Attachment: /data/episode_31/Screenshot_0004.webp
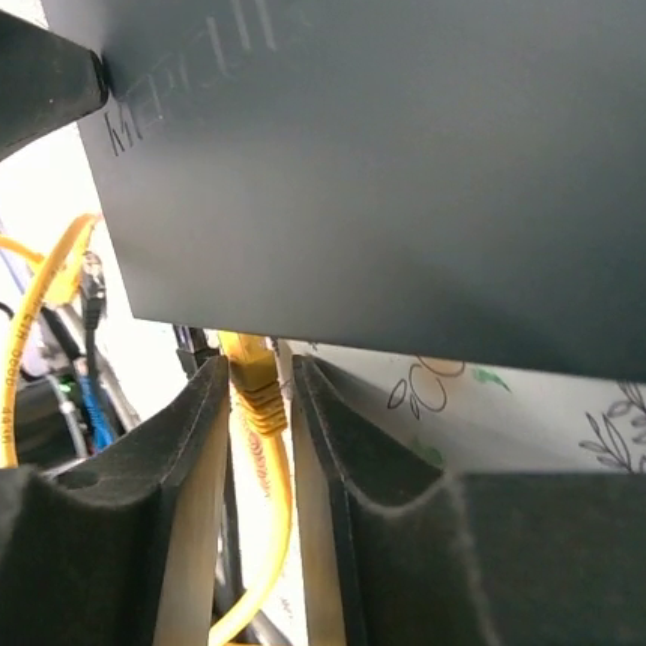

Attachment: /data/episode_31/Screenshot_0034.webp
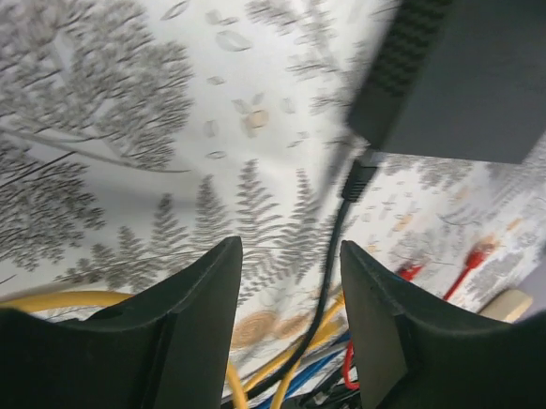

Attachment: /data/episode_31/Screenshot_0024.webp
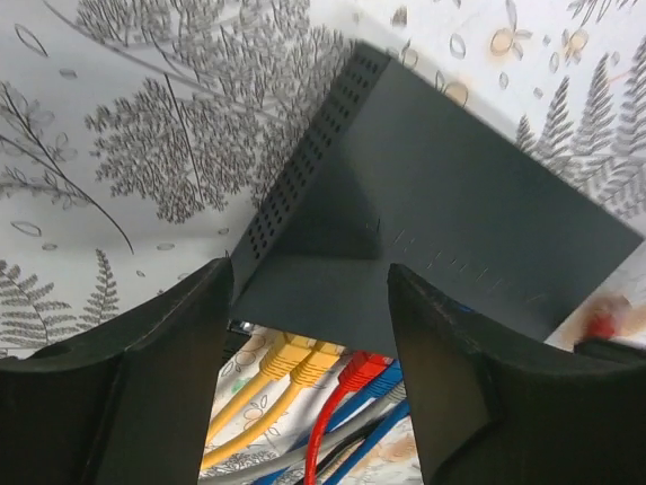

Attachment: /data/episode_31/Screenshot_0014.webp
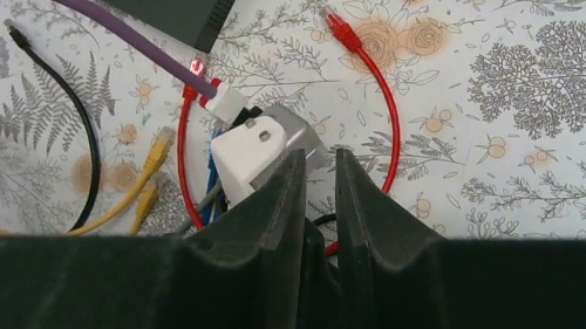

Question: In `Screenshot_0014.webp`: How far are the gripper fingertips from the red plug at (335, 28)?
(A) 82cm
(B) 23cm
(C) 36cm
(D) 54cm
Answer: (B)

